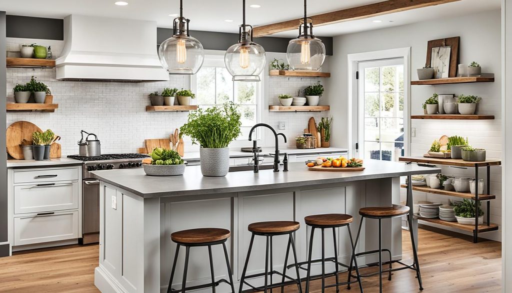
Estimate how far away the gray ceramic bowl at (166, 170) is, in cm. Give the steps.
Opposite edges: (143, 170), (185, 170)
True size ≈ 34.6 cm
Size in the image = 185 - 143 = 42 px
Focal length ≈ 550 px
Distance = focal length × true size / size in the image = 550 × 34.6 / 42 = 453.1 cm
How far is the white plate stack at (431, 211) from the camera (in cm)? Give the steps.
Opposite edges: (418, 210), (439, 210)
True size ≈ 25.0 cm
Size in the image = 439 - 418 = 21 px
Distance = focal length × true size / size in the image = 550 × 25.0 / 21 = 654.8 cm
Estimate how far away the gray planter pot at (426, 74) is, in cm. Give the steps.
Opposite edges: (416, 73), (434, 73)
True size ≈ 21.2 cm
Size in the image = 434 - 416 = 18 px
Distance = focal length × true size / size in the image = 550 × 21.2 / 18 = 647.8 cm
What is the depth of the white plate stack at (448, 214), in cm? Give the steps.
Opposite edges: (438, 213), (454, 213)
True size ≈ 19.0 cm
Size in the image = 454 - 438 = 16 px
Distance = focal length × true size / size in the image = 550 × 19.0 / 16 = 653.1 cm
